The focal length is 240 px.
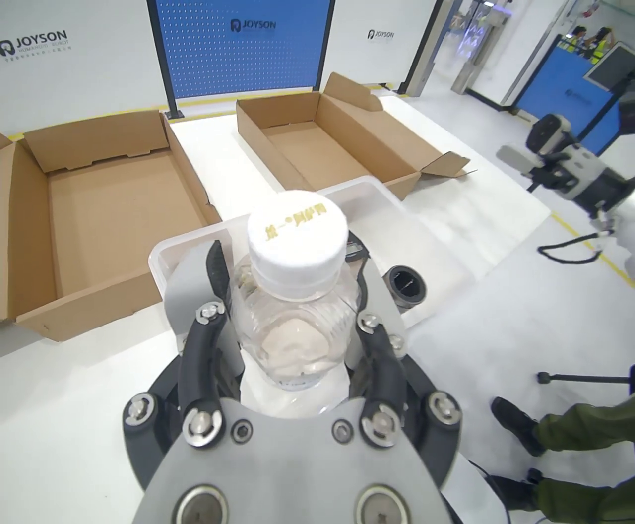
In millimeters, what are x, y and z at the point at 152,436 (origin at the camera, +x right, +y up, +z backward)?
(-42, -48, -63)

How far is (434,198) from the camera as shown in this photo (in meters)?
0.50

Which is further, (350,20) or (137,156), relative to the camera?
(350,20)

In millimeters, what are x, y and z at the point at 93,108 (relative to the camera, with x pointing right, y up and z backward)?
(-1559, 1174, -1645)

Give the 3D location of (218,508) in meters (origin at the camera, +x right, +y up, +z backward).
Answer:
(-0.017, -0.051, -0.046)

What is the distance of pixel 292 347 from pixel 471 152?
838mm

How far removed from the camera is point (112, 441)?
209 mm

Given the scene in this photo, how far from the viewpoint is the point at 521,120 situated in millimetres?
3563

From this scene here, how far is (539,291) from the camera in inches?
56.06

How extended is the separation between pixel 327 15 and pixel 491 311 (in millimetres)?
2791

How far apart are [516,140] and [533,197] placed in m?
3.63

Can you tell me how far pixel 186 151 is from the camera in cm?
45.1

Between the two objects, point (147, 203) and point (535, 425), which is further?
point (535, 425)

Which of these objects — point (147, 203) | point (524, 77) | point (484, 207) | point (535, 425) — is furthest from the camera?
point (524, 77)

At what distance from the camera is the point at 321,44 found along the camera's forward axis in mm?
2227

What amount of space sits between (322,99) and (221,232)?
1.579 feet

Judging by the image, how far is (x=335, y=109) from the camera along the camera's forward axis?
0.53m

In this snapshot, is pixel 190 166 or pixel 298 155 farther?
pixel 298 155

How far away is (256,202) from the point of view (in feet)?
1.34

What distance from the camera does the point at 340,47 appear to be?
235.5cm

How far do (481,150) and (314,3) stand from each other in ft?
7.49

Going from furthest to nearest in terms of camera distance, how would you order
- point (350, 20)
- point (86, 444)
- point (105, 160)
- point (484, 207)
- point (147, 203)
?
1. point (350, 20)
2. point (484, 207)
3. point (105, 160)
4. point (147, 203)
5. point (86, 444)

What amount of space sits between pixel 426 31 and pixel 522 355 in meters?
3.72
